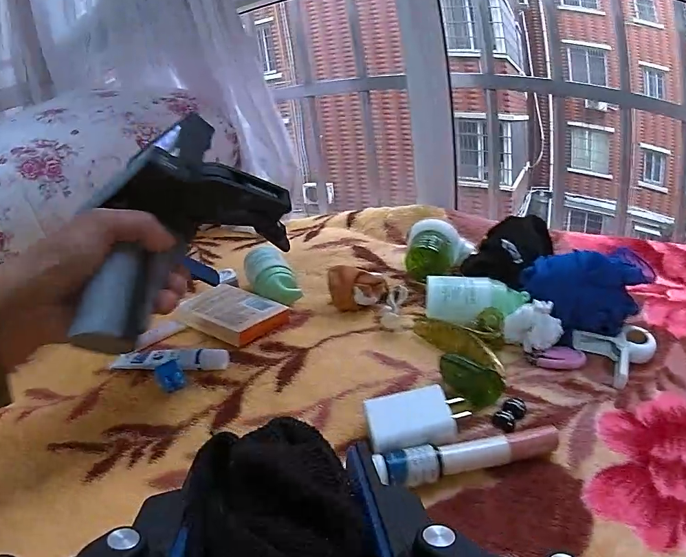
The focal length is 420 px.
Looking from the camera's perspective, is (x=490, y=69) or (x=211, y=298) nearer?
(x=211, y=298)

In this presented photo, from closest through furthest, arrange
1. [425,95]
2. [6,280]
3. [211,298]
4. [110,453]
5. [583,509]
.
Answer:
[6,280]
[583,509]
[110,453]
[211,298]
[425,95]

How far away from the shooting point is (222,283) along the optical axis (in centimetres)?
46.5

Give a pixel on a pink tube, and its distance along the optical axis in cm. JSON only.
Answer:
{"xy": [473, 451], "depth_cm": 22.8}

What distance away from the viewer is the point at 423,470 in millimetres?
219

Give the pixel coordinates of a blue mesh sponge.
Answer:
(582, 284)

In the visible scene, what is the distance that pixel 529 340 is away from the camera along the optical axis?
0.32 metres

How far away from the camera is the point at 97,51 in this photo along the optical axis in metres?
0.66

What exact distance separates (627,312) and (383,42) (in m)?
0.56

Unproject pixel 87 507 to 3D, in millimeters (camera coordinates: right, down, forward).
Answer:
(-153, 135, 193)

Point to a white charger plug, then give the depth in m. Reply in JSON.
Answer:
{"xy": [408, 418], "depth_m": 0.248}

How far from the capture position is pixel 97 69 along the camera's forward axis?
679 mm

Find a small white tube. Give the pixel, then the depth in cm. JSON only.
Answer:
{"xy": [168, 357], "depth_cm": 33.5}

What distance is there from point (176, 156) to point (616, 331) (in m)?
0.38

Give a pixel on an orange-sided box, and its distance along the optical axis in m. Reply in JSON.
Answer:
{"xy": [235, 314], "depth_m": 0.382}

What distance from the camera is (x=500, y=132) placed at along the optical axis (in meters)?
0.62

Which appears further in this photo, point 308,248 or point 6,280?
point 308,248

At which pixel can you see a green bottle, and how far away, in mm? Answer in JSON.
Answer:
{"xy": [429, 248], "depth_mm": 440}

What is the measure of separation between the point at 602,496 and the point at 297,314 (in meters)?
0.31

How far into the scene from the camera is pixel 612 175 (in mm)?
553

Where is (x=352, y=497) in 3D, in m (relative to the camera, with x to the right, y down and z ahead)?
(0.003, 0.053, 0.094)

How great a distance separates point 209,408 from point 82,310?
0.13 m

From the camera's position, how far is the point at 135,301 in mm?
216
